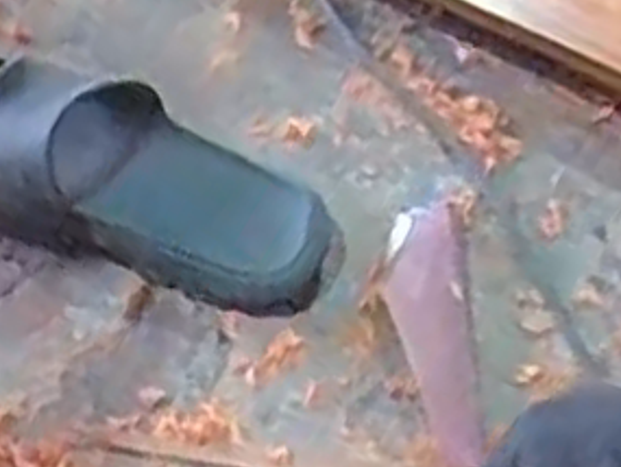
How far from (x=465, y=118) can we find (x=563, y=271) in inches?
4.51

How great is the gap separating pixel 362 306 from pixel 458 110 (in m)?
0.160

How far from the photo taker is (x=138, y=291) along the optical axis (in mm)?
739

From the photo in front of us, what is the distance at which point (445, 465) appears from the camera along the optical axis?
2.265ft

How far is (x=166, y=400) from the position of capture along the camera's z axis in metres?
0.701

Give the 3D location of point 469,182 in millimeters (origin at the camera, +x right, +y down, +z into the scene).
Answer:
(94, -30, 803)

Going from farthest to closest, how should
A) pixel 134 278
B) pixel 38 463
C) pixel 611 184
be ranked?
pixel 611 184 → pixel 134 278 → pixel 38 463

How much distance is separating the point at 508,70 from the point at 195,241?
237 mm

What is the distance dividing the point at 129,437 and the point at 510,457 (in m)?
0.215

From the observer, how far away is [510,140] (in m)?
0.824

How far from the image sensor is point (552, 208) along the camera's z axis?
80.3 centimetres

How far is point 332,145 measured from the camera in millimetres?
816

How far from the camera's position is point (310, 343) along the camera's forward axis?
2.397 feet

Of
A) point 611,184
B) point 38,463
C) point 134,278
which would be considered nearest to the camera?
point 38,463

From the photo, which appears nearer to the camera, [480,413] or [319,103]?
[480,413]

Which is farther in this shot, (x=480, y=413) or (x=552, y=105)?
(x=552, y=105)

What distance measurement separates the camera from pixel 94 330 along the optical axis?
0.723 metres

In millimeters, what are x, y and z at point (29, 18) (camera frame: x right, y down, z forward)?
(-177, -135, 842)

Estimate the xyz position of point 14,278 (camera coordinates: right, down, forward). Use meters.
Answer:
(-0.165, 0.025, 0.738)

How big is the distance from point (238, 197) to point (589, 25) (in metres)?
0.250

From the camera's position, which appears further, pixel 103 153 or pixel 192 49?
pixel 192 49

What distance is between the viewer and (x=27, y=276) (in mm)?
738

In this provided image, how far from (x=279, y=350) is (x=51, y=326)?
125 millimetres
